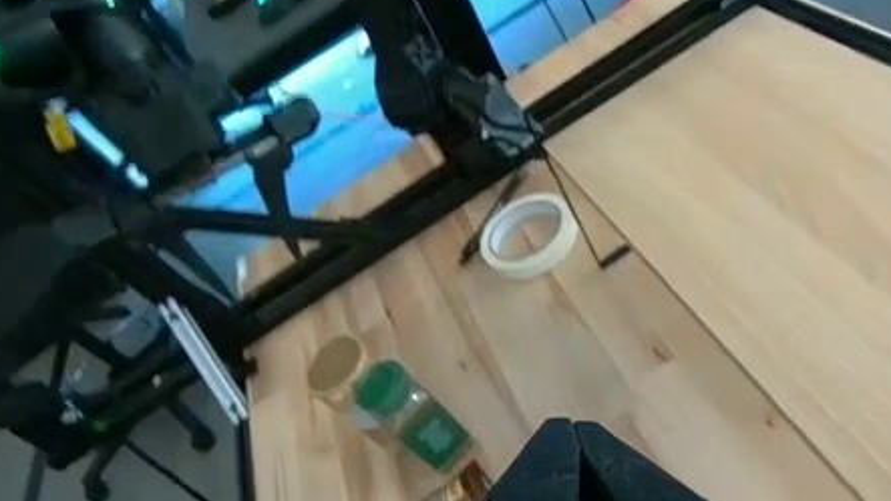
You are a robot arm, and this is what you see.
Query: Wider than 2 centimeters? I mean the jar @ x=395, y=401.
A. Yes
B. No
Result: A
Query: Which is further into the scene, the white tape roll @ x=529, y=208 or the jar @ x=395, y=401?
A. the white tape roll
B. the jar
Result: A
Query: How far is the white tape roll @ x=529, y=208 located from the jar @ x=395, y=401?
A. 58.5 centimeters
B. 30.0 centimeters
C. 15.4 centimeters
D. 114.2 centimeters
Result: B
